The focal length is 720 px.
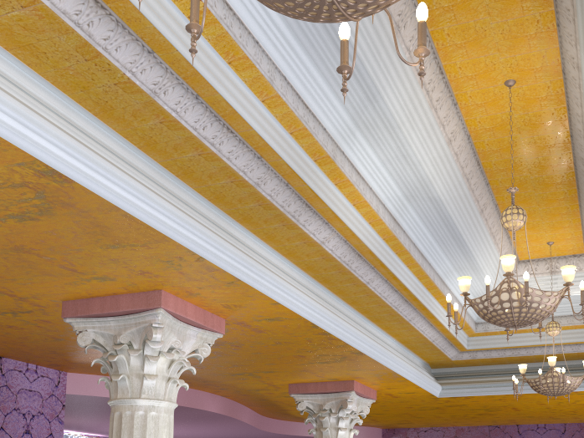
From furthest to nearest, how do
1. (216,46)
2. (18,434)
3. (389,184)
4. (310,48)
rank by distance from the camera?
(18,434) → (389,184) → (310,48) → (216,46)

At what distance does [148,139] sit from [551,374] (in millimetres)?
6022

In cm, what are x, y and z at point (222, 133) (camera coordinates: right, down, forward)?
(-45, -53, 496)

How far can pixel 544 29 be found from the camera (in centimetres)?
565

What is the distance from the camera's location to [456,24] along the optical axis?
565 cm

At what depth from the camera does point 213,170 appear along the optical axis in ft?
17.4

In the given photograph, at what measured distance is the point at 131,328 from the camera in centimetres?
626

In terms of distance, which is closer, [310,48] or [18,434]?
[310,48]

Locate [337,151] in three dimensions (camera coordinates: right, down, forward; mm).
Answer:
(363, -504, 5912)

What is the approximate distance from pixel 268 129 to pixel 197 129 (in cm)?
54

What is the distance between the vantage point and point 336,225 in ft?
21.1

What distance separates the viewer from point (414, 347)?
34.4 feet

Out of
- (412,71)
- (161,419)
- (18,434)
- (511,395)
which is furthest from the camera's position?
(511,395)

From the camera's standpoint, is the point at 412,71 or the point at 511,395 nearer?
the point at 412,71

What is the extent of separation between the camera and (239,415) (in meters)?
12.5

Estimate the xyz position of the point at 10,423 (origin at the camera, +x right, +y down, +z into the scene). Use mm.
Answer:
(-3527, 2521, 8829)

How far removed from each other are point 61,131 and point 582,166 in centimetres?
520

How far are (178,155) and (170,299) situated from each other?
1.53 metres

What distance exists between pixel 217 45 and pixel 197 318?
2.76 metres

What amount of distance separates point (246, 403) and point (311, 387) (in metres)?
2.65

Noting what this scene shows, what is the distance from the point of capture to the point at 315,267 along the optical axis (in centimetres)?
721

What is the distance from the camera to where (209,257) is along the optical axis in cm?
536

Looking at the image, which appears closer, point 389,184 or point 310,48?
point 310,48
